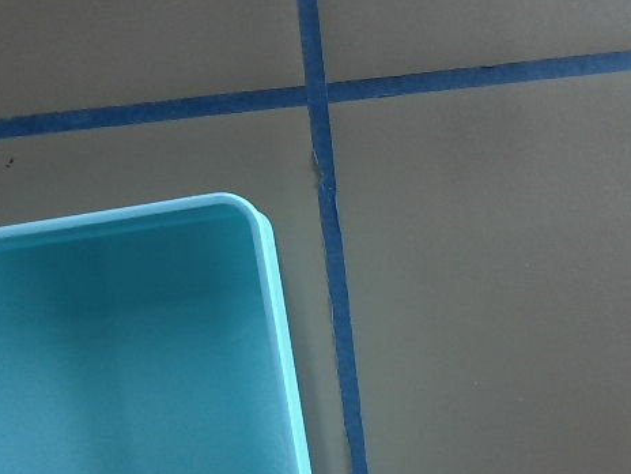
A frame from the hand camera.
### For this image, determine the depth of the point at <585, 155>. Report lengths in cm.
approximately 32.5 centimetres

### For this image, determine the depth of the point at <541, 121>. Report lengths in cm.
approximately 32.4 centimetres

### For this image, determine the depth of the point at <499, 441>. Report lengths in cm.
approximately 33.9 centimetres

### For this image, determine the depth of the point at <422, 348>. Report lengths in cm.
approximately 33.7 centimetres

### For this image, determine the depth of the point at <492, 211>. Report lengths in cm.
approximately 32.9 centimetres

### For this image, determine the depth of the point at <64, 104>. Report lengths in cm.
approximately 33.5 centimetres

